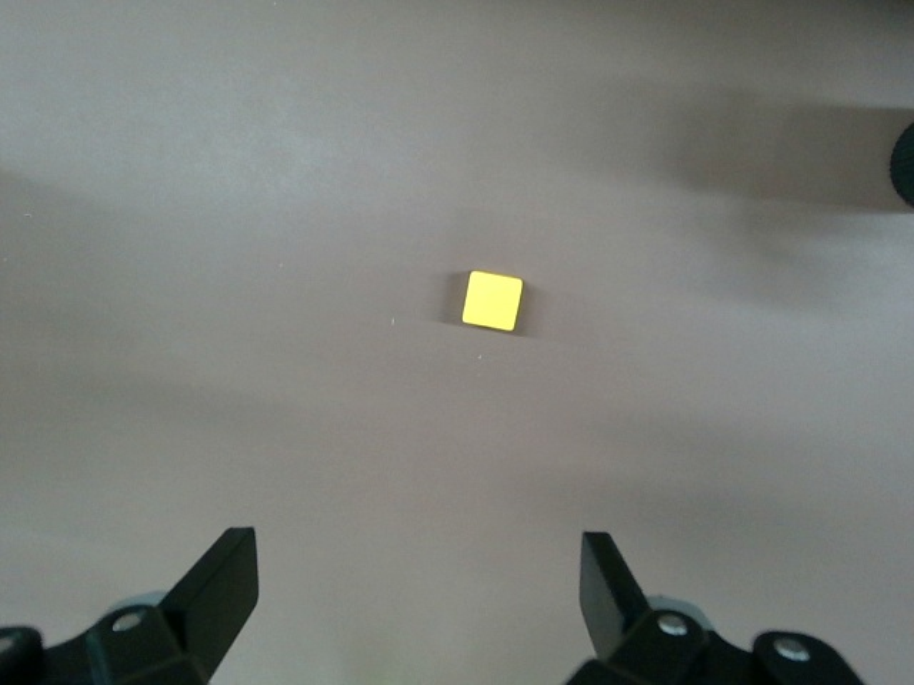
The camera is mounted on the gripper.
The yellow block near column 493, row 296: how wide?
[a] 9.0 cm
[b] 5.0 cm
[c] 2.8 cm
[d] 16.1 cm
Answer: [b]
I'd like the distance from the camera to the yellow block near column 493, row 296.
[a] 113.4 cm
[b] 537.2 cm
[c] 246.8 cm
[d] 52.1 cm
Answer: [d]
